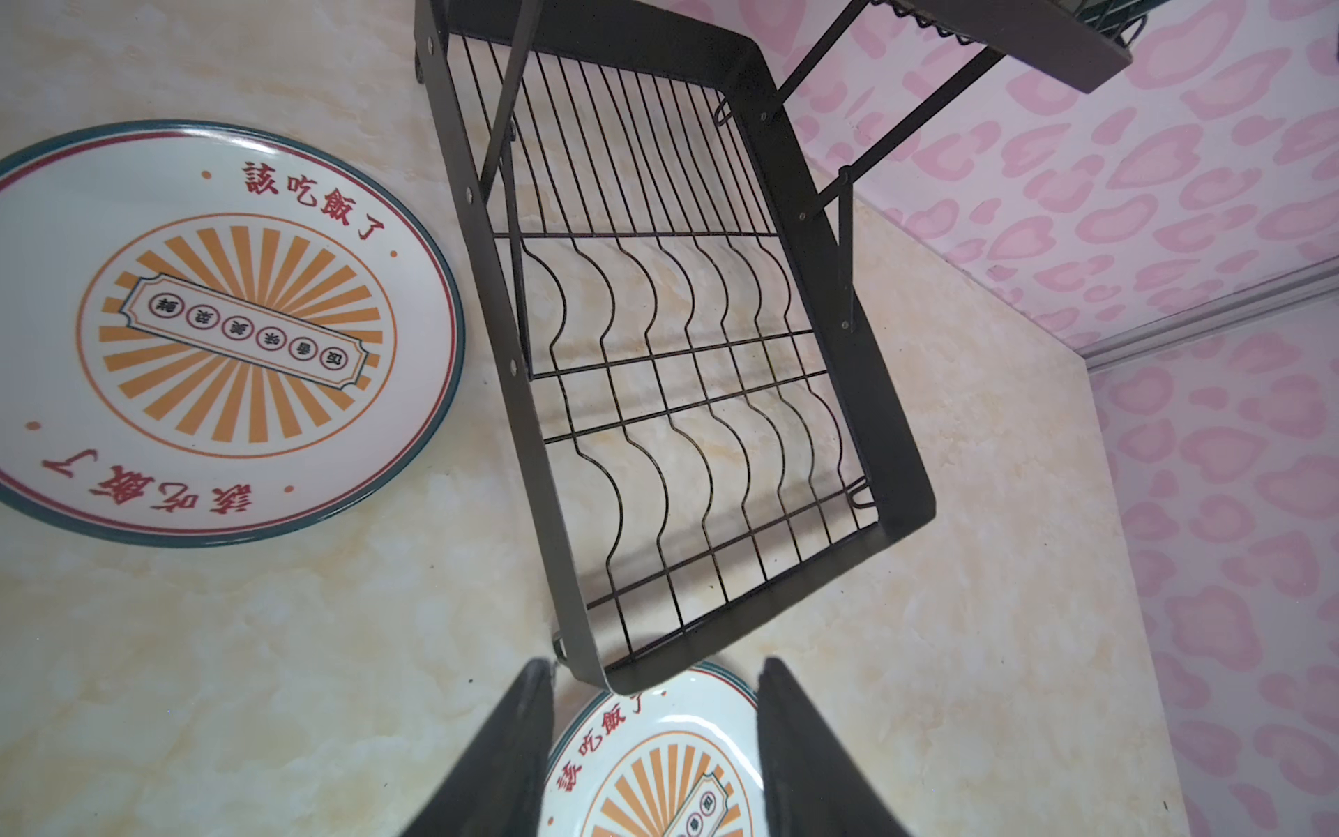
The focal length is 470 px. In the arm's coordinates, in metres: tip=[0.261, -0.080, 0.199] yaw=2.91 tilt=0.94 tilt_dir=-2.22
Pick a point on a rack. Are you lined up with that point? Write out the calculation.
Rack: pixel (722, 472)
Where the gripper would land, going straight down: (485, 637)
Gap right in the picture ≈ 0.153 m
Gap up in the picture ≈ 0.100 m
Picture right, in the arm's axes = (cos(yaw), sin(yaw)) = (cos(2.91), sin(2.91)) = (-0.973, 0.230)
Picture up, in the arm's axes = (-sin(yaw), cos(yaw)) = (-0.230, -0.973)
Move = gap right × picture right + gap up × picture up = 0.153 × (-0.973, 0.230) + 0.100 × (-0.230, -0.973) = (-0.172, -0.062) m
Target = tip + move = (0.261, -0.080) + (-0.172, -0.062) = (0.089, -0.142) m
Distance to move = √((-0.172)² + (-0.062)²) = 0.183 m
Lined up (within 0.02 m)? 0.183 ≥ 0.02, so no
